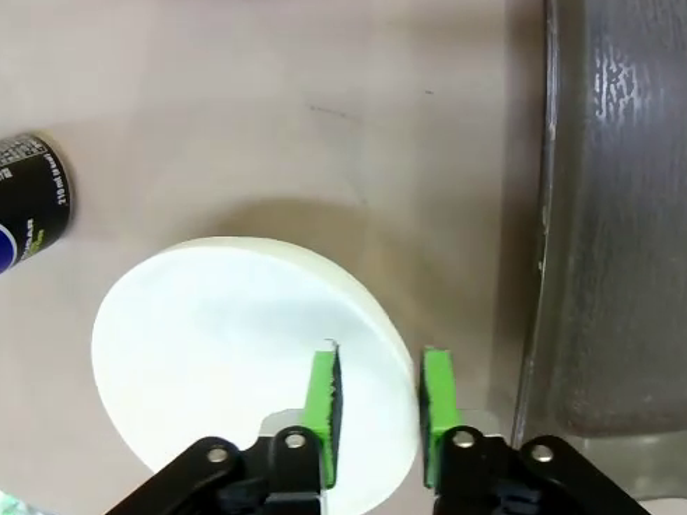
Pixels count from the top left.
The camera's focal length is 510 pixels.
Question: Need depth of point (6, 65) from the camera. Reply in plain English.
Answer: Point (6, 65) lies at roughly 0.175 meters from the camera.

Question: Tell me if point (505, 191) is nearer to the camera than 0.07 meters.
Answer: no

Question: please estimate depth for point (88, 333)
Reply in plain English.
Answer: The camera sees point (88, 333) at a depth of 0.218 meters.

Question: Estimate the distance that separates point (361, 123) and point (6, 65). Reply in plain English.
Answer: The straight-line distance between point (361, 123) and point (6, 65) is 0.158 meters.

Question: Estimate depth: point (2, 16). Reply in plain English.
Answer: Point (2, 16) sits 0.167 meters from the camera.

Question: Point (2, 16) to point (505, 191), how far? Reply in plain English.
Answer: Point (2, 16) and point (505, 191) are 0.218 meters apart.

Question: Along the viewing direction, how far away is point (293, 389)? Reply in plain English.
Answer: The distance between the lens and point (293, 389) is 0.165 meters.

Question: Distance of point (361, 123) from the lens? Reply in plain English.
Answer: The range from the camera to point (361, 123) is 0.162 meters.

